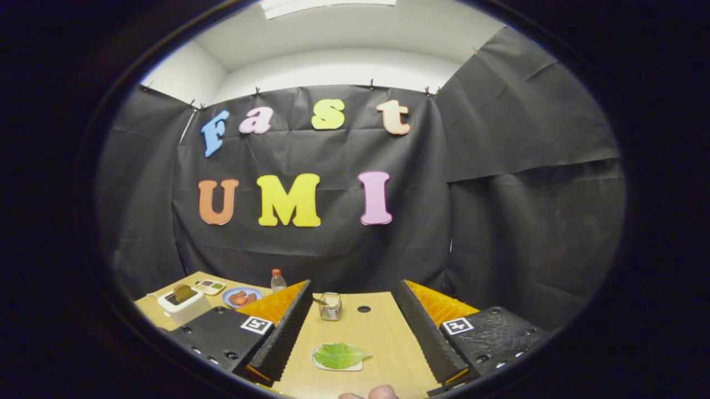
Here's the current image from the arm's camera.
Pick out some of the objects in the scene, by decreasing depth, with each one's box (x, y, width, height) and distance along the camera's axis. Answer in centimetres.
1. orange letter: [376, 99, 34, 36]; 92.9 cm
2. yellow letter: [312, 99, 33, 30]; 91.8 cm
3. pink letter: [358, 171, 35, 54]; 90.9 cm
4. yellow letter: [257, 173, 64, 54]; 90.4 cm
5. pink letter: [239, 106, 35, 28]; 88.1 cm
6. plastic bottle: [271, 269, 16, 24]; 54.7 cm

